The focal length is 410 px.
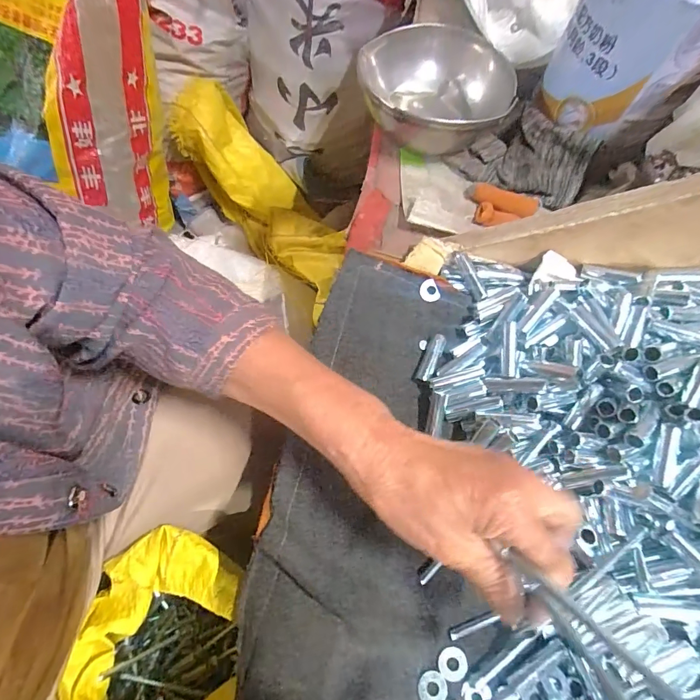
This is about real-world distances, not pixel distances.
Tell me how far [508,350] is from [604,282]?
4.30 inches

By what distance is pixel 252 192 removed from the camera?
2.791ft

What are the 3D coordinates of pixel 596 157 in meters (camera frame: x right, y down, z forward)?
(0.237, -0.185, 0.395)

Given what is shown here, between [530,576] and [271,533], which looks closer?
[530,576]

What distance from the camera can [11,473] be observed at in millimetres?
190

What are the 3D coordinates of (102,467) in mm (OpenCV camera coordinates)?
(-194, 92, 320)

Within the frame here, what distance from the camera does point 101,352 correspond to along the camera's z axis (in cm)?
27.9

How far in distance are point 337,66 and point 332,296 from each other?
62.5cm

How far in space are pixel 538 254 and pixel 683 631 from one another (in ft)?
0.890

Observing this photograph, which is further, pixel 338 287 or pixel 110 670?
pixel 110 670

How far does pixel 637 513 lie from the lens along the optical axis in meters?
0.273

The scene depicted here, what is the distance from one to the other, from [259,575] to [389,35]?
19.90 inches

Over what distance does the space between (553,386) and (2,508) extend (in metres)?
0.332

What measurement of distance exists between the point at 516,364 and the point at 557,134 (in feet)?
0.812

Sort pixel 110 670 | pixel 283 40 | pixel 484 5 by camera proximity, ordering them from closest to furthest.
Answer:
pixel 110 670 → pixel 484 5 → pixel 283 40

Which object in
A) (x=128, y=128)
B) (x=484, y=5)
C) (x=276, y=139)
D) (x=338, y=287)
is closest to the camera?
(x=338, y=287)

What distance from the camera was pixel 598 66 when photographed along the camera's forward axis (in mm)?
348

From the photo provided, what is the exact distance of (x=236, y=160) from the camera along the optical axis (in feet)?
2.657

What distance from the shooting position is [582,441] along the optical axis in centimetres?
28.1

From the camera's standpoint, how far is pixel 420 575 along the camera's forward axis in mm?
278

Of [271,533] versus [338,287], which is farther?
[338,287]

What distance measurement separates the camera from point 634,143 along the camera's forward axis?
1.262 feet

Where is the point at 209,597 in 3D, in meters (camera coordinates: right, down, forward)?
(-0.115, 0.202, 0.335)
